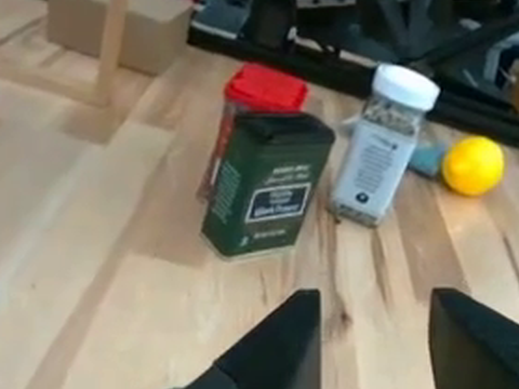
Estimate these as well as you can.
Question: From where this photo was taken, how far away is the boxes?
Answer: 0.348 meters

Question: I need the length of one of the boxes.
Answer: 0.091 meters

